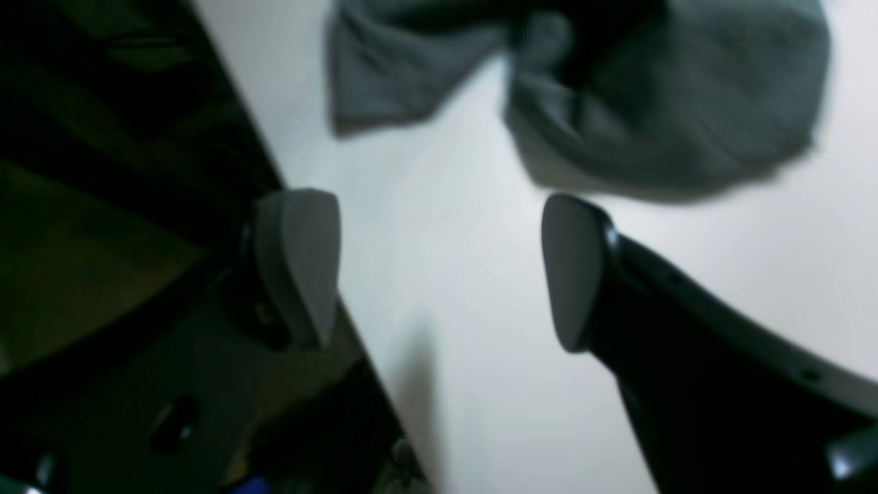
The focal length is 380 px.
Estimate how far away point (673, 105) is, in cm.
17.3
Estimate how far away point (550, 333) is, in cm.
17.9
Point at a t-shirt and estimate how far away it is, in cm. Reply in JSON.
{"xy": [652, 102], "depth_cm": 17.5}
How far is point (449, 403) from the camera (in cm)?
17.7
